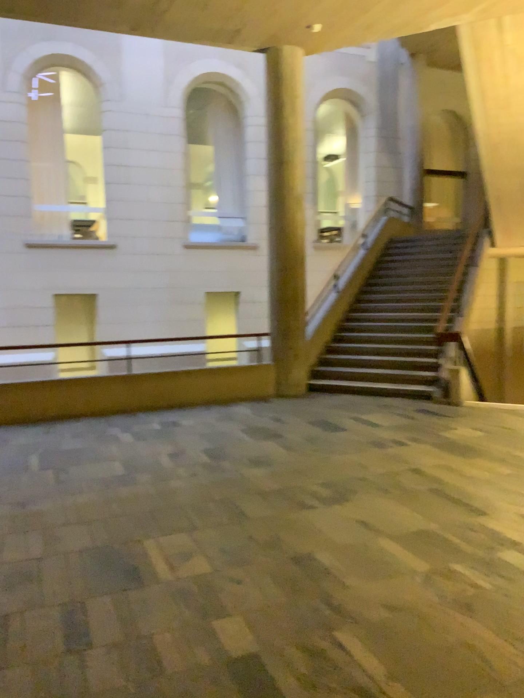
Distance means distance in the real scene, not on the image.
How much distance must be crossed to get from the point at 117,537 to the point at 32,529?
0.60 m

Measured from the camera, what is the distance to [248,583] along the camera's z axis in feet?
10.0

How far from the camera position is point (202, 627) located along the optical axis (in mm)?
2670

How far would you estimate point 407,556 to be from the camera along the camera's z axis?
3348mm

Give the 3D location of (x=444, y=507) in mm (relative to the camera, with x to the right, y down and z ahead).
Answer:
(1282, 1156, 4070)

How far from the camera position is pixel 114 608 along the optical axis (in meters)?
2.84

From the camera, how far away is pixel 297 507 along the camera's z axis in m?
4.12

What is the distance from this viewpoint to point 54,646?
8.37 feet

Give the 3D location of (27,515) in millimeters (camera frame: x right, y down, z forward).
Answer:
(-1611, 1202, 4031)

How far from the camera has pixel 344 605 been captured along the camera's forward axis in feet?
9.29

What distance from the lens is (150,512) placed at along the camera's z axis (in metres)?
4.05

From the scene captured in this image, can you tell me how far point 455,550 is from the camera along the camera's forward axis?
342cm

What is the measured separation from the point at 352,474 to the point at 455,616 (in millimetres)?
2034

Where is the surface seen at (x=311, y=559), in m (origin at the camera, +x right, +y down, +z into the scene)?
(0.29, 1.24, 3.33)
